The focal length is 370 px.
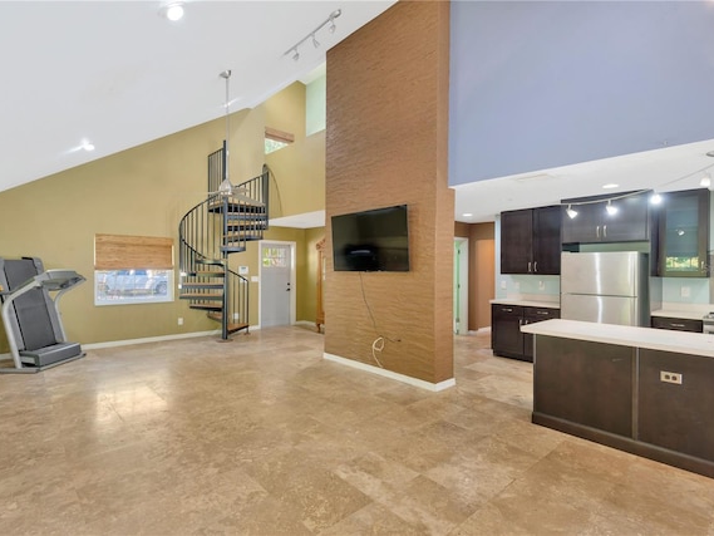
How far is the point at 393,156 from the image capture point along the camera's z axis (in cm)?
450

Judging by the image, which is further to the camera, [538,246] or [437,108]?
[538,246]

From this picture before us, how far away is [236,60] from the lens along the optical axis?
12.6ft

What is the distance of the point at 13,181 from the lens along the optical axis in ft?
15.5

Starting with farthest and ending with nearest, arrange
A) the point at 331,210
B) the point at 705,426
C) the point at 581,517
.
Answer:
1. the point at 331,210
2. the point at 705,426
3. the point at 581,517

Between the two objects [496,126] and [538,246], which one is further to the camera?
[538,246]

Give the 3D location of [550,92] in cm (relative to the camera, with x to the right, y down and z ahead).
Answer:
(178, -162, 346)

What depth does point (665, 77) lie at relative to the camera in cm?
291

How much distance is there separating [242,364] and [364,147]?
3454mm

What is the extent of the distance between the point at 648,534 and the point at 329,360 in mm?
3932

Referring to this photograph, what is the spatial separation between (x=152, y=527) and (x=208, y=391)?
87.6 inches

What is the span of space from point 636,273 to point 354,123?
3.98 metres

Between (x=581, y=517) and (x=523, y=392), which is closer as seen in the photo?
(x=581, y=517)

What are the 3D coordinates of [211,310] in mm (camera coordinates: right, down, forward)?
(-2715, 795, 6761)

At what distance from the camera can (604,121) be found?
316 centimetres

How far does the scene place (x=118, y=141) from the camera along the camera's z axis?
4655 mm

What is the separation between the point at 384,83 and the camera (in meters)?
4.61

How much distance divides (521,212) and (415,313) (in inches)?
113

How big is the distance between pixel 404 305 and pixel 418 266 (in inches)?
20.0

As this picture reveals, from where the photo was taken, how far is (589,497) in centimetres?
226

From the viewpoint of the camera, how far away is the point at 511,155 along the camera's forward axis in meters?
3.70

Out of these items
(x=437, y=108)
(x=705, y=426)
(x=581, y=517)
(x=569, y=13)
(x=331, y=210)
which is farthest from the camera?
(x=331, y=210)

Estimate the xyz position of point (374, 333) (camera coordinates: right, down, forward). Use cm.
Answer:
(22, 84, 475)
